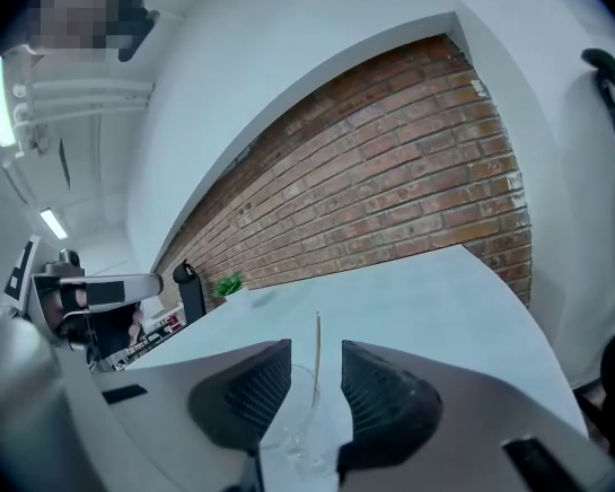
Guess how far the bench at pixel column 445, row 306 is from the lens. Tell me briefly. The camera sees the bench at pixel column 445, row 306 at a depth of 9.7 inches.
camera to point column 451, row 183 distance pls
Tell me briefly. Measured from the camera, point column 451, row 183 is 15.6 inches away.
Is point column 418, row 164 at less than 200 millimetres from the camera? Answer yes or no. No.
